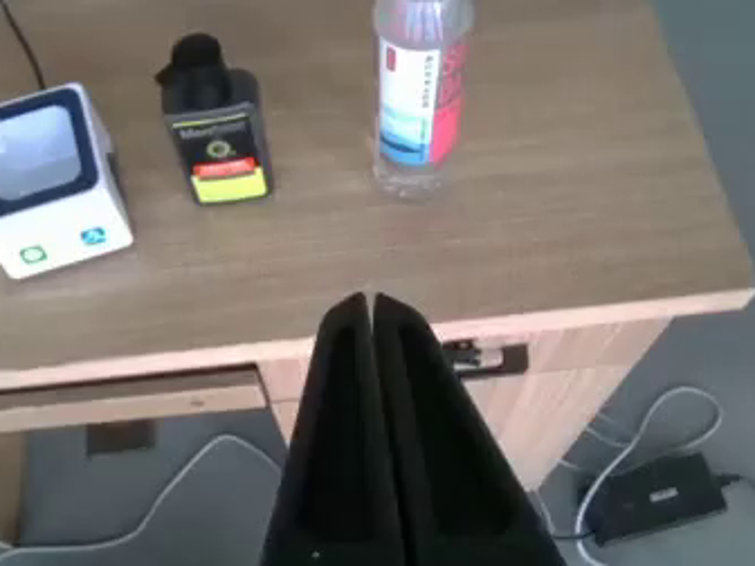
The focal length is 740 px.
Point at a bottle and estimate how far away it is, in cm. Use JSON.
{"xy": [425, 7], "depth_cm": 39.9}
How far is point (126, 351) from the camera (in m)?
0.519
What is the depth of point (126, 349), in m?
0.519
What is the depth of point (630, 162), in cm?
55.5
